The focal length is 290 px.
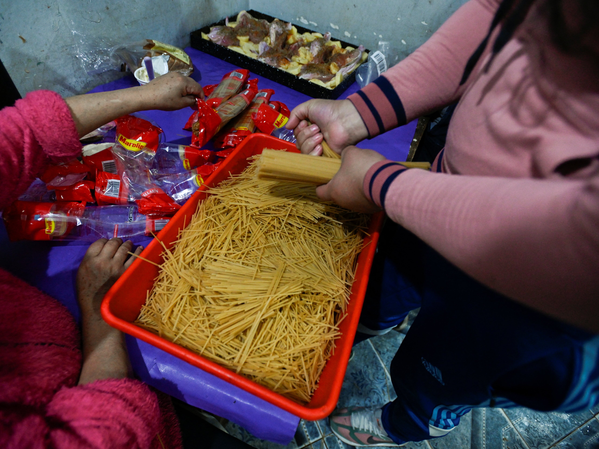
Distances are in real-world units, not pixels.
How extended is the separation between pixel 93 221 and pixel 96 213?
0.03 meters

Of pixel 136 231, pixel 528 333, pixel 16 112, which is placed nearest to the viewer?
pixel 528 333

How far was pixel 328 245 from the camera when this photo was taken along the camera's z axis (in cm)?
84

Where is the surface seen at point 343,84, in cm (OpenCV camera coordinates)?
(24, -78, 164)

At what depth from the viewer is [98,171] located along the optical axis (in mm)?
954

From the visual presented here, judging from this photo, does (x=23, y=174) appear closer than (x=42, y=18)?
Yes

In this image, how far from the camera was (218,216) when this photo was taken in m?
0.83

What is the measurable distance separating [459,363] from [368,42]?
2043 millimetres

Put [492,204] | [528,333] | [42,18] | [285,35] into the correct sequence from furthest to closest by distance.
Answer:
[285,35]
[42,18]
[528,333]
[492,204]

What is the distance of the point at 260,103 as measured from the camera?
128 cm

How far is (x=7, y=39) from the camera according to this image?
1067 millimetres

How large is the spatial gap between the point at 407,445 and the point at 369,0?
236 cm

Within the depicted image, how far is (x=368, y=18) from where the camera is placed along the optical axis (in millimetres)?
1908

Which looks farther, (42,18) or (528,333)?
(42,18)

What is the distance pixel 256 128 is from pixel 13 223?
88 cm

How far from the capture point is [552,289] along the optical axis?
383 millimetres

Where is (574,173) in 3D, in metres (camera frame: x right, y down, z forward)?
(0.40, -0.07, 0.44)

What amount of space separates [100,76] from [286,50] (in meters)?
1.06

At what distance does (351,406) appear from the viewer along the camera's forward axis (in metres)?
1.19

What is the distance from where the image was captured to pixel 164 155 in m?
1.08

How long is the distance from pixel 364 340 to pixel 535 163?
112 centimetres

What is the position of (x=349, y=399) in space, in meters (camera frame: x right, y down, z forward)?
(0.20, 0.73, 1.23)
